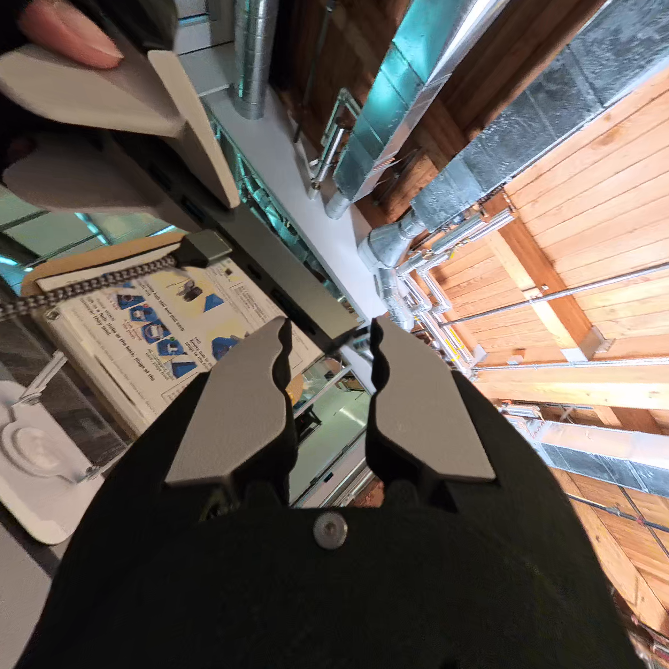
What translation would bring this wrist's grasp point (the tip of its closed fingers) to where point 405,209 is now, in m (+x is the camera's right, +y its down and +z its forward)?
(0.803, -1.402, 3.029)

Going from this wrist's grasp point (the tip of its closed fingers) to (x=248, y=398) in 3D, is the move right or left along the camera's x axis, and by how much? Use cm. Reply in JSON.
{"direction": "left", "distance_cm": 2.4}

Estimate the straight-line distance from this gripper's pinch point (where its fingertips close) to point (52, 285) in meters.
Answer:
0.38

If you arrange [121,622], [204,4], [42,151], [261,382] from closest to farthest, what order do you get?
[121,622] → [261,382] → [42,151] → [204,4]

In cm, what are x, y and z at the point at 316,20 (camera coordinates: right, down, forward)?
(-16.5, -289.0, 258.2)

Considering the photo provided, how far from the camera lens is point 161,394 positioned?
1.168 ft

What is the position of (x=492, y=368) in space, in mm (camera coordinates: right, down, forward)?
(1717, 373, 3051)

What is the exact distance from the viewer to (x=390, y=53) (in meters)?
1.64

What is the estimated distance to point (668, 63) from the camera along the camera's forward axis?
1.06 metres

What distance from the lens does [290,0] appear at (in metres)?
2.59

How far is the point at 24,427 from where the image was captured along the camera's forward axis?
369mm

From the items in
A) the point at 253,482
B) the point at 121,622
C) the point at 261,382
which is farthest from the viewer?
the point at 261,382

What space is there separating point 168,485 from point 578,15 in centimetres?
263.9

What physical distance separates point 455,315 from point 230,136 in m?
3.22

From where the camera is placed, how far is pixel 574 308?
2.35 m

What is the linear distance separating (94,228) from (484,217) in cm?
463.4

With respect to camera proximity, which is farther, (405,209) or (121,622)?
(405,209)

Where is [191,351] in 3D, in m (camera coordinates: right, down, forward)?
(-0.202, 0.024, 0.396)

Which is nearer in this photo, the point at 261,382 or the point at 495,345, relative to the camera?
the point at 261,382

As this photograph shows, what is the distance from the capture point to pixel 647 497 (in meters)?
2.88

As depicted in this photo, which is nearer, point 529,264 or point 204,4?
point 529,264

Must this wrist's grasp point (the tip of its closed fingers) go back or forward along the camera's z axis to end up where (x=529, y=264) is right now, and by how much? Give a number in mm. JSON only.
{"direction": "forward", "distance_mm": 2109}

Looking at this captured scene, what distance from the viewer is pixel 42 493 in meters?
0.33

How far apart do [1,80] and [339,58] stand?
3626 mm

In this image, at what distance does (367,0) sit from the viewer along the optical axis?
2137 millimetres

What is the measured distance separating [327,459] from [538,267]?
140.16 inches

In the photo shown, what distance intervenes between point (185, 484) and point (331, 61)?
3.80 metres
